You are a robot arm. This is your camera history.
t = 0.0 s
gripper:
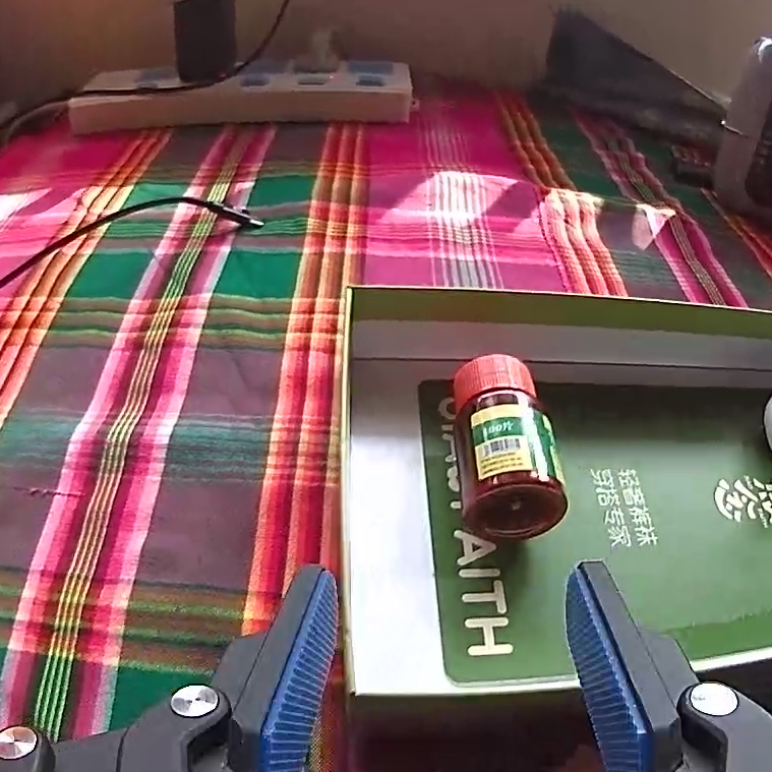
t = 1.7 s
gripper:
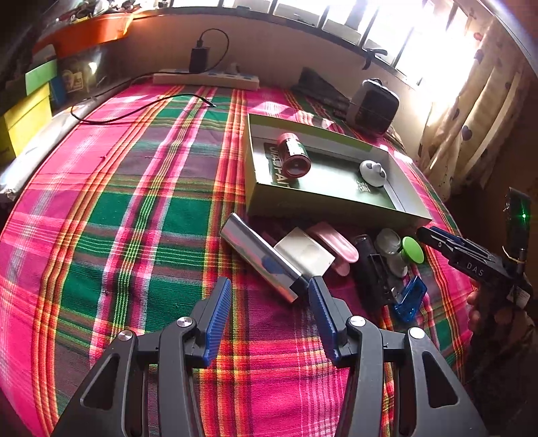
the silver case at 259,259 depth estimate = 14.1 cm
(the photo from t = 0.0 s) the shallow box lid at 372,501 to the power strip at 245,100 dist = 32.9 cm
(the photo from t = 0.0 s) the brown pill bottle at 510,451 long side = 6.2 cm
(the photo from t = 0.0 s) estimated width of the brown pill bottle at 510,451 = 3.0 cm
